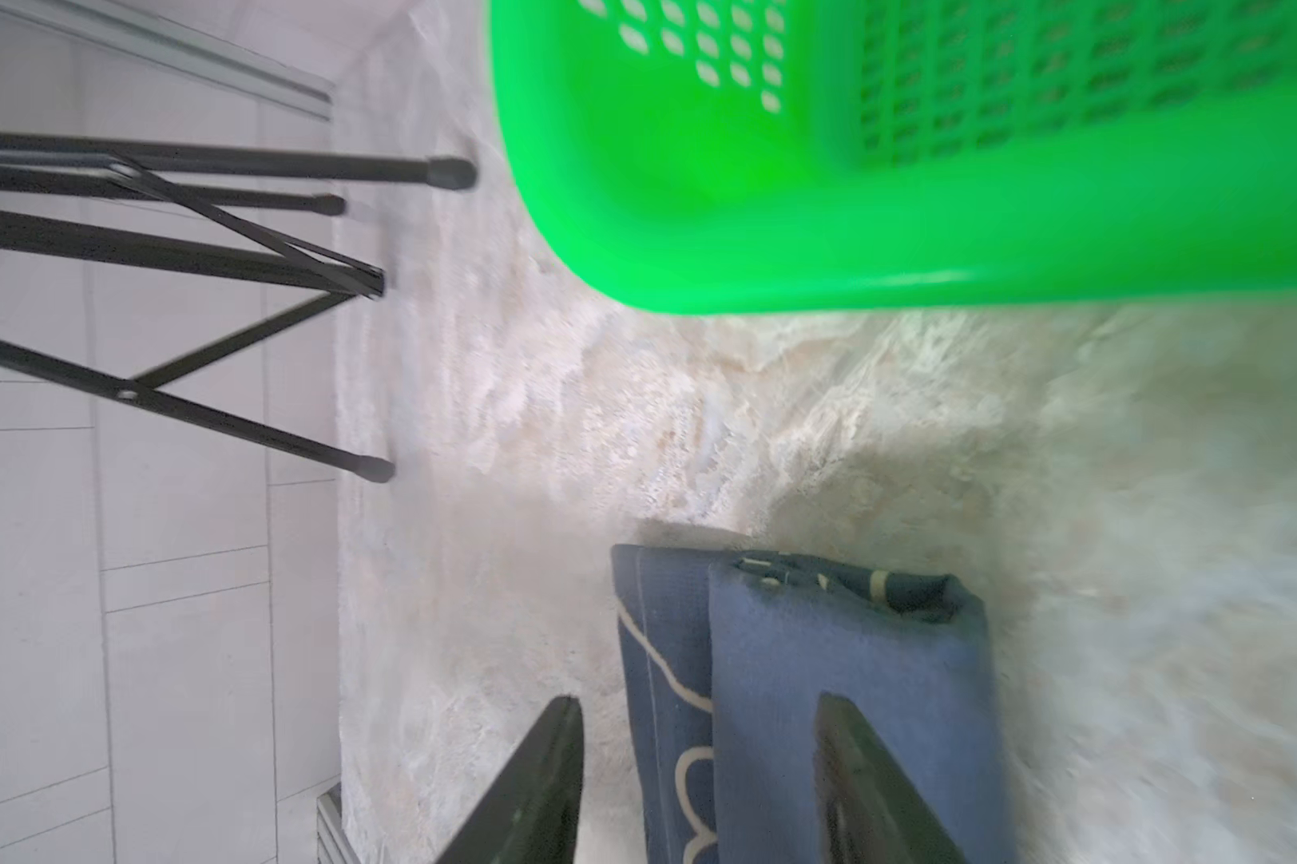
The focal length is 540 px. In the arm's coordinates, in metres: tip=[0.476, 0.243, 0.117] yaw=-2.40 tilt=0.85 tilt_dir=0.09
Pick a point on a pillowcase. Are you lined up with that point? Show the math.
Pillowcase: at (850, 653)
Spot straight below the gripper: (892, 596)
Offset right in the image ≈ -0.007 m
Offset up in the image ≈ -0.013 m
Image right, in the arm's axes = (cos(yaw), sin(yaw)) = (cos(-2.40), sin(-2.40)) = (-0.737, -0.675)
Image up, in the arm's axes = (-sin(yaw), cos(yaw)) = (0.675, -0.737)
Move = offset right × image right + offset up × image up = -0.007 × (-0.737, -0.675) + (-0.013) × (0.675, -0.737) = (-0.004, 0.014) m
Target = tip + move = (0.476, 0.243) + (-0.004, 0.014) = (0.472, 0.257) m
Distance to move = √((-0.004)² + 0.014²) = 0.015 m
Lined up (within 0.02 m)? 0.015 < 0.02, so yes
